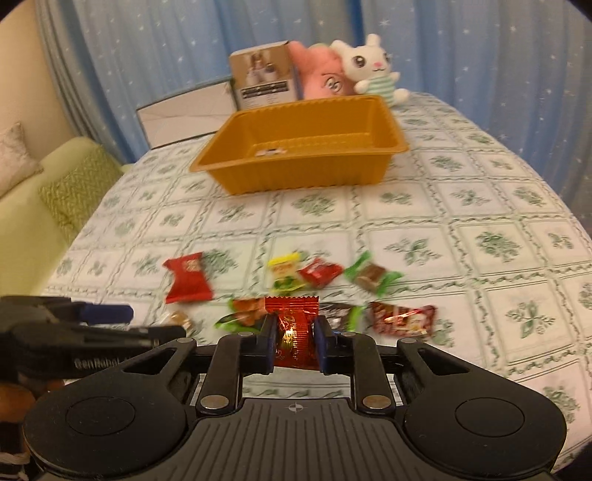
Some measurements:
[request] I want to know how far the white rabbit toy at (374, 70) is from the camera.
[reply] I'd estimate 46.5 centimeters.
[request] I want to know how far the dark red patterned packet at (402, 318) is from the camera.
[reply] I'd estimate 18.3 centimeters.
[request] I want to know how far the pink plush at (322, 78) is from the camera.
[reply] I'd estimate 51.5 centimeters.
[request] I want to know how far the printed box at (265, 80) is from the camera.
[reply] I'd estimate 52.1 centimeters.
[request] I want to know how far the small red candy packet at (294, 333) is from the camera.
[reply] I'd estimate 13.1 centimeters.
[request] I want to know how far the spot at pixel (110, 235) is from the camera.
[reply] I'd estimate 37.1 centimeters.
